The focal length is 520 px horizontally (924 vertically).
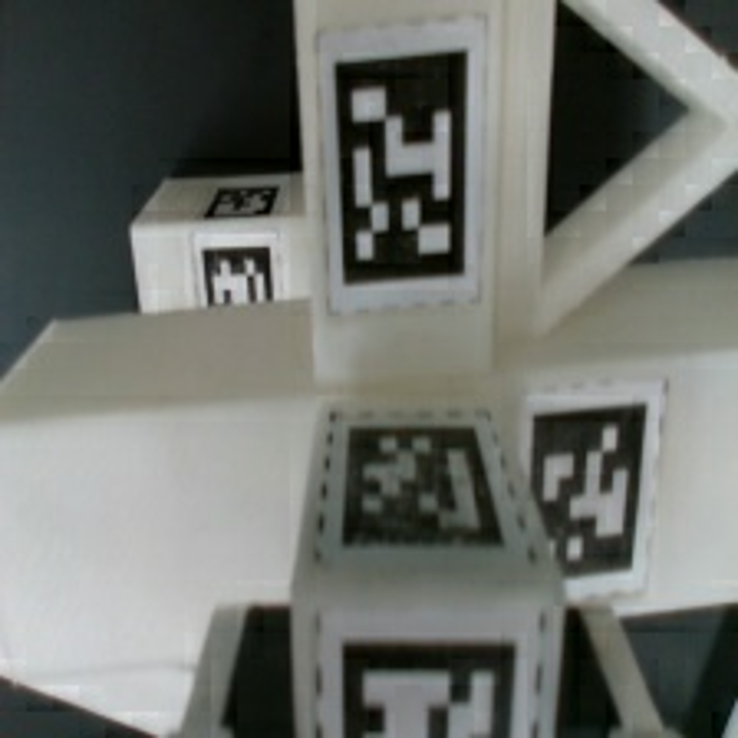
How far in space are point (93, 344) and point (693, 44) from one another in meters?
0.118

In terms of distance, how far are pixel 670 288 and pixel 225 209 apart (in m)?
0.125

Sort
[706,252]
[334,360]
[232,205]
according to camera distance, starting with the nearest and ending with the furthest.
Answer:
1. [334,360]
2. [232,205]
3. [706,252]

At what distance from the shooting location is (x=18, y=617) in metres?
0.099

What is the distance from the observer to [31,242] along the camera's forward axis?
0.606 ft

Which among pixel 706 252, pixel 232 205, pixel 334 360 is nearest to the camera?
pixel 334 360

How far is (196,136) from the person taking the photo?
0.178m

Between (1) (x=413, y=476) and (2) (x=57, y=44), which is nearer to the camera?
(1) (x=413, y=476)

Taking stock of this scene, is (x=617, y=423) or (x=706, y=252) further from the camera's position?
(x=706, y=252)

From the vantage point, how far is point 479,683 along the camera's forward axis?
5.9cm

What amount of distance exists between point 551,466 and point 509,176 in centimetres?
3.1

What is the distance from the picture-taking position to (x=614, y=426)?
0.095m

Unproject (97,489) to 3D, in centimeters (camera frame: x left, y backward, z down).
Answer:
(5.0, -9.4, 1.3)

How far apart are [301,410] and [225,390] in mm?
14

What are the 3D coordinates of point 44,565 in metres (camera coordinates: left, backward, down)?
(0.061, -0.097, 0.021)

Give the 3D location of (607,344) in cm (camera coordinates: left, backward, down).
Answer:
(-4.3, -9.7, -0.2)

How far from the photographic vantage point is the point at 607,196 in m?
0.105

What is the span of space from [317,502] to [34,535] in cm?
6.4

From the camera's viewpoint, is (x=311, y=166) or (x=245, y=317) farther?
(x=245, y=317)

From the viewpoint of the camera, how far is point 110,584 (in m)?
0.098

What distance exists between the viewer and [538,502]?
0.099 metres

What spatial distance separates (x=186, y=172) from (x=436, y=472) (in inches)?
5.59

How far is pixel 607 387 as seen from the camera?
0.094 meters
